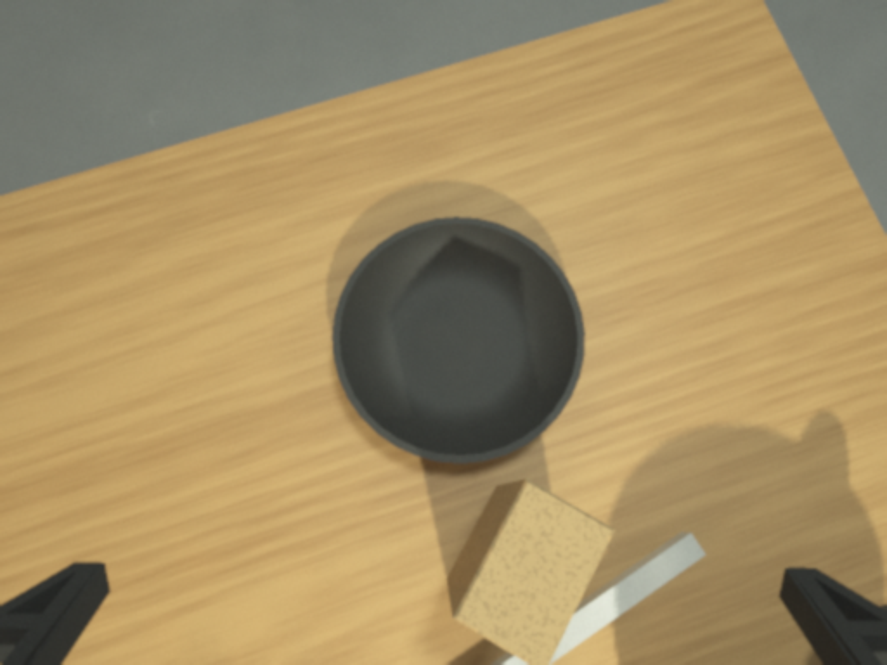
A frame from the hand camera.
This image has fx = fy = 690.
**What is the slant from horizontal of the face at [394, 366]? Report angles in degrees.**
9

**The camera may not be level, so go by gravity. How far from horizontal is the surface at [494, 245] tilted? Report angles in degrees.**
49

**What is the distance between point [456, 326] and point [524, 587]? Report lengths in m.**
0.131

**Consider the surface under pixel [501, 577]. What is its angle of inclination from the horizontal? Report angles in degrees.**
0

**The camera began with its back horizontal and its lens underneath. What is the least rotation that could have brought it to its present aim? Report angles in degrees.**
14

